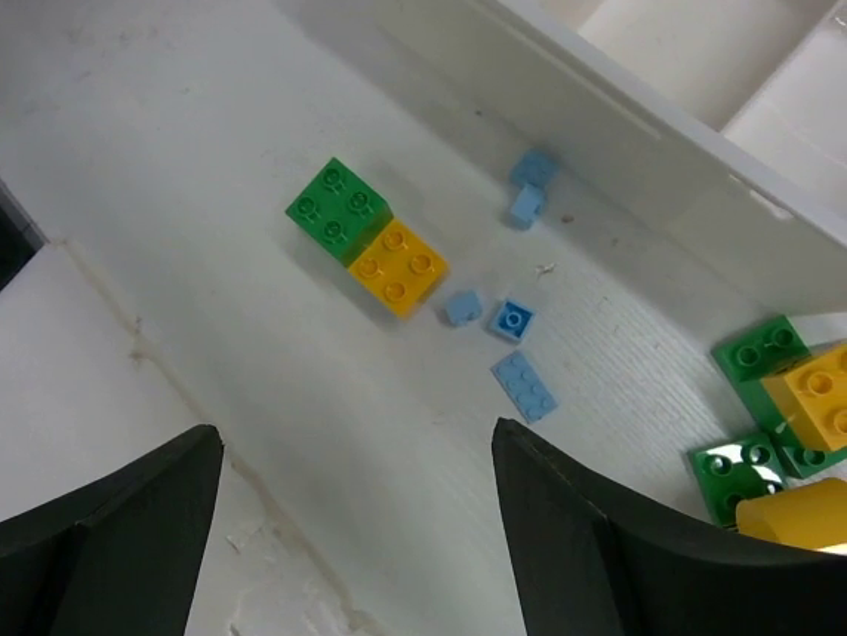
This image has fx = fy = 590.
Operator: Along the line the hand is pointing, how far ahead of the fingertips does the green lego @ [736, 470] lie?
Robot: 40 millimetres
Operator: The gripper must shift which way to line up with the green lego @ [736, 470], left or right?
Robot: Right
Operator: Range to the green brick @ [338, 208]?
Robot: 240 millimetres
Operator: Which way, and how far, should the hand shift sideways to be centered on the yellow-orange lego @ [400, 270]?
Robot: 16 millimetres to the right
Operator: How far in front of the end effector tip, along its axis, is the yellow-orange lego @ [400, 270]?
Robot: 109 millimetres
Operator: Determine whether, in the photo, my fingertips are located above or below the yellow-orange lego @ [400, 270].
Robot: Below
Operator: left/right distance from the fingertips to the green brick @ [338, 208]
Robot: 10 millimetres to the left
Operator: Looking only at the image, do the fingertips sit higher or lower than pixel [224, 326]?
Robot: Lower
